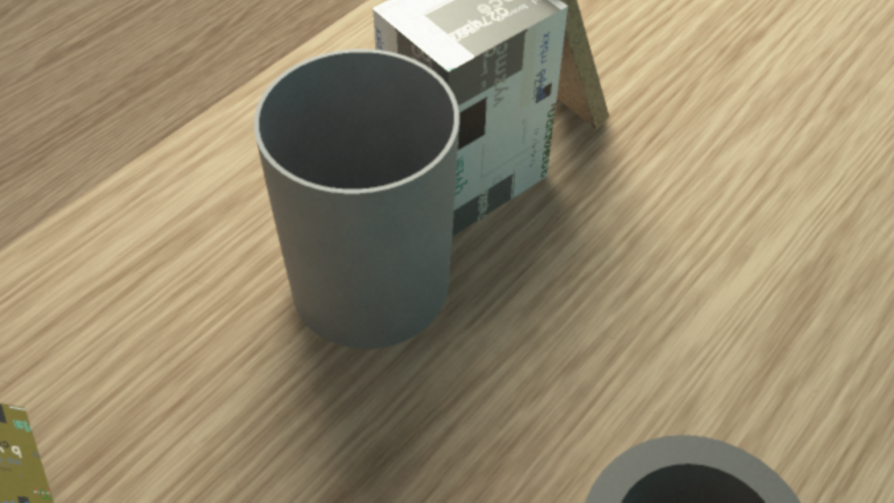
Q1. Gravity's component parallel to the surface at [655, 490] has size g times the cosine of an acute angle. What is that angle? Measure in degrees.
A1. 0°.

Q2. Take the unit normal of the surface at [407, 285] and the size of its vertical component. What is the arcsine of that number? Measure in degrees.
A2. 2°.

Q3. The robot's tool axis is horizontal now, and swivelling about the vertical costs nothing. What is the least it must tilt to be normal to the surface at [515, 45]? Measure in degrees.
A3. 0°.

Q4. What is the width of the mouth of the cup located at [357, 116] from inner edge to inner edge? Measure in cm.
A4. 9.2 centimeters.

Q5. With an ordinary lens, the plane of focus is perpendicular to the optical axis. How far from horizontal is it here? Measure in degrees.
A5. 38°.

